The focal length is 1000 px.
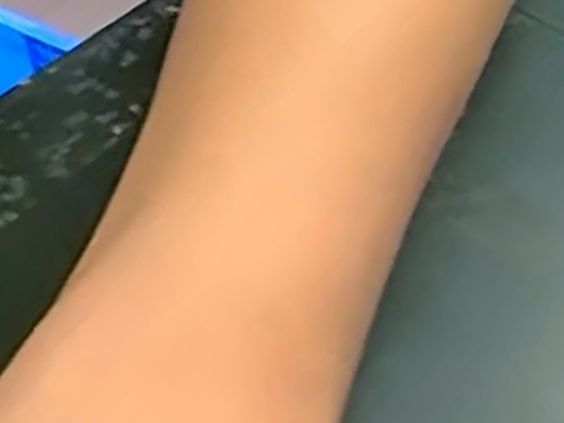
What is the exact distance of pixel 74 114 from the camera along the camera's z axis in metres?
0.216

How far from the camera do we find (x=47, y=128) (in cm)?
21.4

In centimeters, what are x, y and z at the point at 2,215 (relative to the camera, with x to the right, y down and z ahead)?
(-5.3, 0.0, 20.0)

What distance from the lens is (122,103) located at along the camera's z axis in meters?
0.220

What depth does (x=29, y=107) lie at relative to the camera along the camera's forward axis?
218 millimetres

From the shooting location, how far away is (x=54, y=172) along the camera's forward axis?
0.207 m

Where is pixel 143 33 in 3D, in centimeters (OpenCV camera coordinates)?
(-3.2, -4.1, 23.4)

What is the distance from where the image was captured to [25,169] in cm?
20.7

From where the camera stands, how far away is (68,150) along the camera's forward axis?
21.1 centimetres

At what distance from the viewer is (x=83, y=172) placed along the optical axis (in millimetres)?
207

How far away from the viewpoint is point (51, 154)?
0.687 ft

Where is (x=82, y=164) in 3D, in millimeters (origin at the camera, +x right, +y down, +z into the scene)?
(-40, -10, 208)
